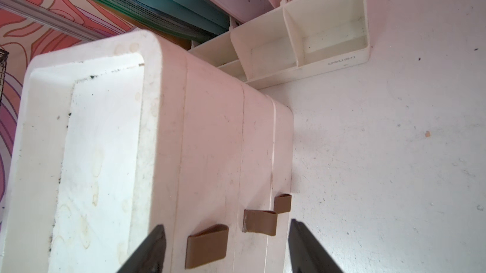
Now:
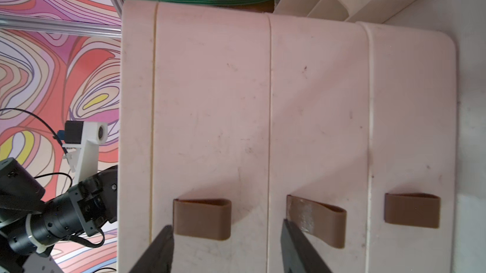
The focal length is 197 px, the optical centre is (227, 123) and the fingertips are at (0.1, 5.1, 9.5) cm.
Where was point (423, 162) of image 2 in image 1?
[284, 176]
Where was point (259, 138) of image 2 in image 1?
[236, 172]
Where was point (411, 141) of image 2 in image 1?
[282, 168]
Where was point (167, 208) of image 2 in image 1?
[183, 247]
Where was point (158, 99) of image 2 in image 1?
[185, 144]
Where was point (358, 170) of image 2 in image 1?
[268, 185]
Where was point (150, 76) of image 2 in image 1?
[181, 122]
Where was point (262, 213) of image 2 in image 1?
[234, 227]
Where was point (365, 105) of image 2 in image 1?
[271, 146]
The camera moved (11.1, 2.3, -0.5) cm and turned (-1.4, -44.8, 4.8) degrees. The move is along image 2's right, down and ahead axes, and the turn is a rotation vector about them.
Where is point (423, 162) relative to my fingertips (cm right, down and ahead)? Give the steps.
Match in image 1: (284, 176)
Lens distortion: small
Without the rotation = (284, 176) rotated by (1.4, 44.8, -4.8) degrees = (591, 200)
Disparity in x = 591 − 423 = 168 px
Pixels from centre = 591 − 227 = 364 px
Depth = (focal length × move right − pixels from centre × move ahead) / disparity = (197 × 11.1 − 364 × (-0.5)) / 168 = (2186.7 − (-182)) / 168 = 2368.7 / 168 = 14.1 cm
Right of the camera ≈ 14.1 cm
Down from the camera ≈ 2.6 cm
Offset = (right, down, depth) − fingertips = (14.1, 2.6, 14.1) − (0.1, 5.1, 9.5) = (14.0, -2.5, 4.6) cm
Between the fingers? no
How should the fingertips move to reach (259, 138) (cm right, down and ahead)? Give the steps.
Match in image 1: (236, 172)
Lens distortion: small
Without the rotation = (236, 172) rotated by (1.4, 44.8, -4.8) degrees = (448, 179)
Disparity in x = 448 − 259 = 189 px
Pixels from centre = 448 − 227 = 221 px
Depth = (focal length × move right − pixels from centre × move ahead) / disparity = (197 × 11.1 − 221 × (-0.5)) / 189 = (2186.7 − (-110.5)) / 189 = 2297.2 / 189 = 12.2 cm
Right of the camera = (x − centre x) × depth / focal length = (259 − 227) × 12.2 / 197 = 2.0 cm
Down from the camera = (y − centre y) × depth / focal length = (138 − 123) × 12.2 / 197 = 0.9 cm
Offset = (right, down, depth) − fingertips = (2.0, 0.9, 12.2) − (0.1, 5.1, 9.5) = (1.9, -4.2, 2.7) cm
Between the fingers? no
